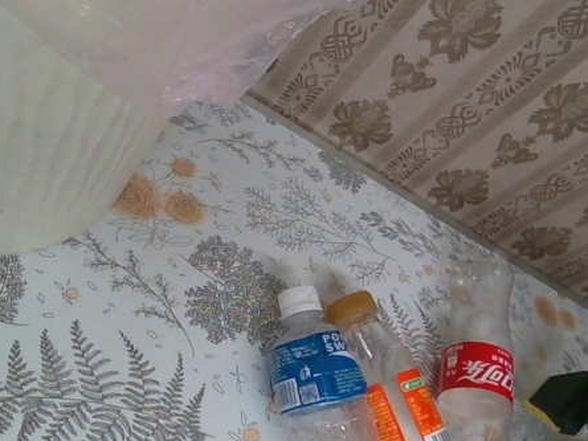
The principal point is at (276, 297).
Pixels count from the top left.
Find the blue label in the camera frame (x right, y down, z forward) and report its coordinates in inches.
[1.0, 1.9, 13.6]
